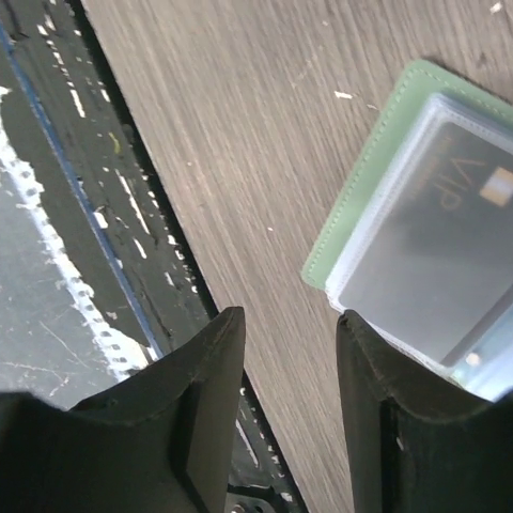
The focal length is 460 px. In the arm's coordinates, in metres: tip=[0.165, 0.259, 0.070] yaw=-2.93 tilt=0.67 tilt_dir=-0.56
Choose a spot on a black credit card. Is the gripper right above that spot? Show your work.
Black credit card: at (483, 219)
Going straight down, the gripper lands at: (345, 265)
Offset right in the image ≈ 0.049 m
Offset up in the image ≈ 0.028 m
Image right, in the arm's axes = (cos(yaw), sin(yaw)) = (cos(-2.93), sin(-2.93)) = (-0.978, -0.210)
Image up, in the arm's axes = (-sin(yaw), cos(yaw)) = (0.210, -0.978)
Move = offset right * image right + offset up * image up = 0.049 * (-0.978, -0.210) + 0.028 * (0.210, -0.978) = (-0.042, -0.038) m
Target = tip + move = (0.165, 0.259) + (-0.042, -0.038) = (0.123, 0.221) m
Distance to move = sqrt((-0.042)^2 + (-0.038)^2) = 0.057 m
Lined up (within 0.02 m)? 0.057 >= 0.02, so no
